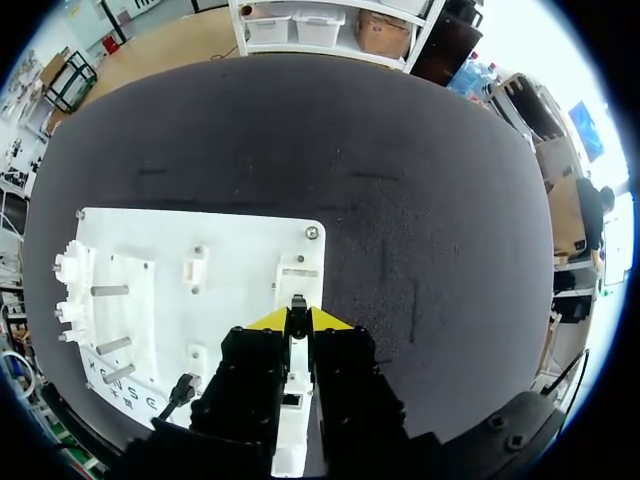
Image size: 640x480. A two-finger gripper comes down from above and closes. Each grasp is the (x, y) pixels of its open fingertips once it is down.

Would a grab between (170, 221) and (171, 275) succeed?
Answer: No

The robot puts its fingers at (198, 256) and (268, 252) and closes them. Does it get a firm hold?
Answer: No

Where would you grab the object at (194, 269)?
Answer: [[178, 269], [215, 273]]

